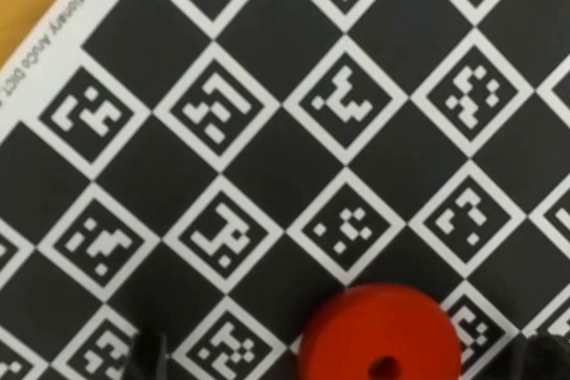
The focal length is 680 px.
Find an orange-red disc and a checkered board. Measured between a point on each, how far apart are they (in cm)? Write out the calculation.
Orange-red disc: pixel (378, 357), depth ≈ 15.9 cm
Checkered board: pixel (473, 113), depth ≈ 15.2 cm
Gap in the image plane ≈ 5.9 cm
Depth gap = 15.9 − 15.2 = 0.7 cm
Straight-line distance = √(gap in the image plane² + depth gap²) = √(5.9² + 0.7²) = 5.9 cm
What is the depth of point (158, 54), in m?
0.15
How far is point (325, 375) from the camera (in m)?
0.15
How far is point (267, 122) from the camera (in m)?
0.15
